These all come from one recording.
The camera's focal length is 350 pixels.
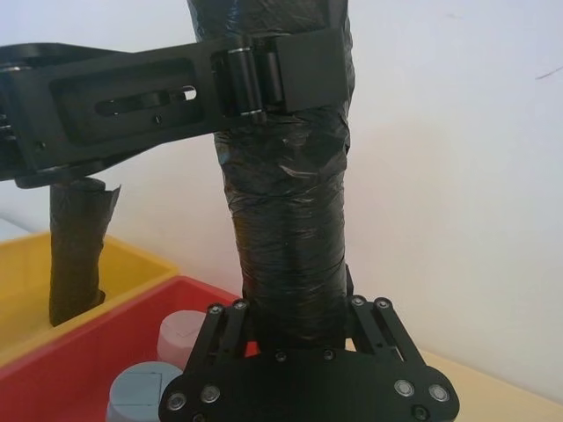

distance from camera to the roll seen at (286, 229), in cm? around 11.6 cm
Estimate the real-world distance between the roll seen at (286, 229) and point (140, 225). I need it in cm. around 40.0 cm
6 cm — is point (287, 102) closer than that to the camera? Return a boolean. false
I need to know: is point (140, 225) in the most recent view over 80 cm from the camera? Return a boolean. false
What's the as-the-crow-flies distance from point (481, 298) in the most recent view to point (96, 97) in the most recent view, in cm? around 34.5 cm
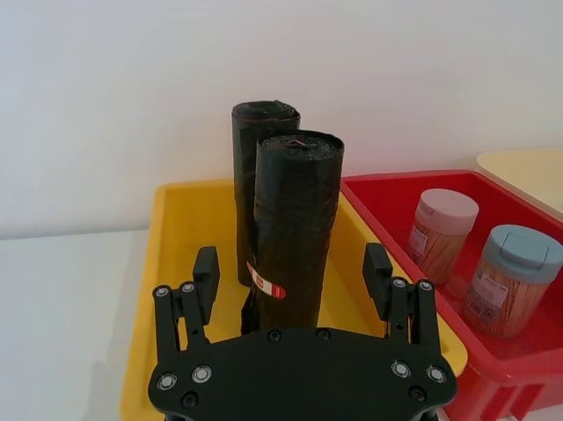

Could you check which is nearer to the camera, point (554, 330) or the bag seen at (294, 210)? the bag seen at (294, 210)
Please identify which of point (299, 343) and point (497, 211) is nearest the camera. point (299, 343)
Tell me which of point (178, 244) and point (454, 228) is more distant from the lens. point (178, 244)
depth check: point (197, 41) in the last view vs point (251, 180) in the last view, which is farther point (197, 41) in the last view
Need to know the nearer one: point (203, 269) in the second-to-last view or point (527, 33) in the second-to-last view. point (527, 33) in the second-to-last view
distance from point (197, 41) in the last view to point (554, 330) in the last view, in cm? around 41.0 cm
